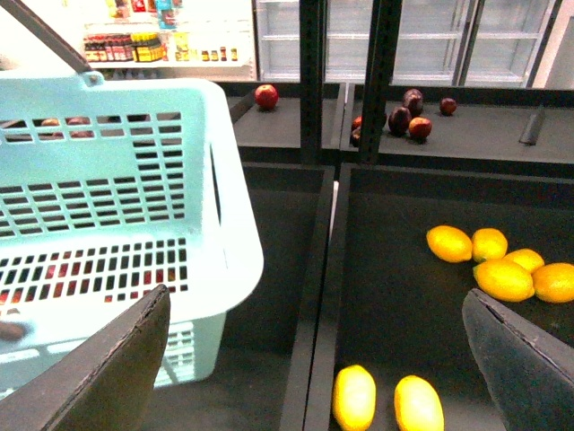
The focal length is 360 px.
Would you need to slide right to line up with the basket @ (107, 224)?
No.
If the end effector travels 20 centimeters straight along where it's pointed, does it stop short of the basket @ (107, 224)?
Yes.
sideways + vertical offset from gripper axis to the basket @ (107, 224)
24.3 centimeters to the left and 16.6 centimeters down.
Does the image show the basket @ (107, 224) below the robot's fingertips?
No.
